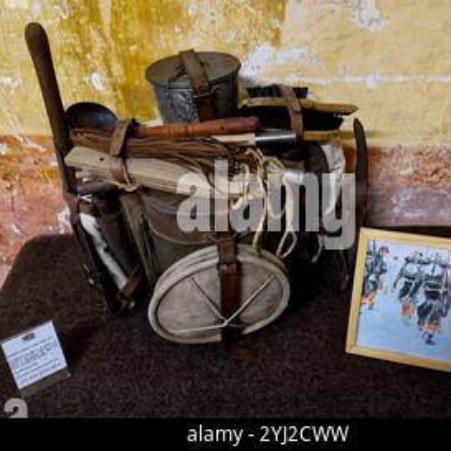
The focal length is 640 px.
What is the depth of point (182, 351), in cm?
122.1
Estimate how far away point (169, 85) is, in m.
1.078
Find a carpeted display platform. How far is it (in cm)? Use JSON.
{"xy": [205, 370], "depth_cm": 117.9}
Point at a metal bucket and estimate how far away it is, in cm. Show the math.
Location: (182, 88)
Endpoints: (154, 91), (237, 80)
Span in the image = √((237 - 154)² + (91 - 80)²) = 84 px
Physical span ≈ 14.4 cm
Distance = focal length × physical span / span in the image = 640 × 14.4 / 84 = 109.7 cm
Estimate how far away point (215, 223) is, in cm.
107.2
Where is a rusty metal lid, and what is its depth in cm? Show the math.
Location: (182, 80)
Endpoints: (146, 75), (240, 63)
Span in the image = √((240 - 146)² + (75 - 63)²) = 95 px
Physical span ≈ 16.6 cm
Distance = focal length × physical span / span in the image = 640 × 16.6 / 95 = 111.8 cm
